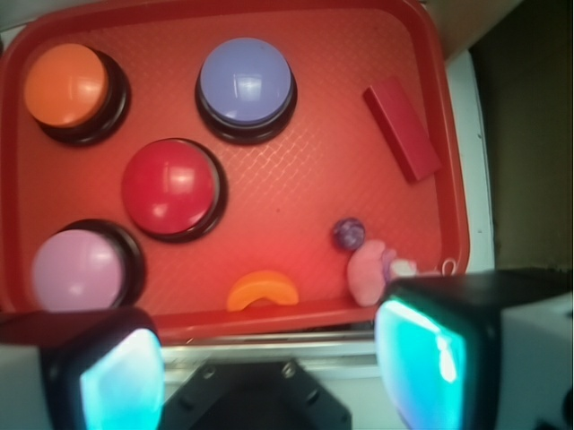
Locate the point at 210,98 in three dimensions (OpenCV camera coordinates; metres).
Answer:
(-0.048, -0.093, 0.225)

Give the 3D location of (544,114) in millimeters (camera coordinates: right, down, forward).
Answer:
(222, -86, 217)

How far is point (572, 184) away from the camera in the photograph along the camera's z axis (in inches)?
7.78

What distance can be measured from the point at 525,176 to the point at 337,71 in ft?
0.622

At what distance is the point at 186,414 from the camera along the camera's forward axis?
8.27 inches

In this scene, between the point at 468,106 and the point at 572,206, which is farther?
the point at 468,106

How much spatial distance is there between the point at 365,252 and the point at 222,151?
145mm

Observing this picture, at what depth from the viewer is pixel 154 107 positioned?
0.835ft

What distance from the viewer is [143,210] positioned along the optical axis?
21.9 centimetres

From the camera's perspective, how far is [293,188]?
25.7cm

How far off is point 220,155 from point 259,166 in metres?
0.035

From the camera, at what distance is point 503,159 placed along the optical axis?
0.261 meters

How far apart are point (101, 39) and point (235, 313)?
275 mm

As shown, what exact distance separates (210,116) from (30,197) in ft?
0.573

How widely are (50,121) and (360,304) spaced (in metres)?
0.283

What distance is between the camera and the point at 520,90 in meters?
0.237

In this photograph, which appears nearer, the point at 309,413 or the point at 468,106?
the point at 309,413

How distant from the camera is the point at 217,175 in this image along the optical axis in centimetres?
23.2

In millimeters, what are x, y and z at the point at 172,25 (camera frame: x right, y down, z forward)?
(-92, -178, 260)

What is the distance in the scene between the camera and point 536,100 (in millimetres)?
222
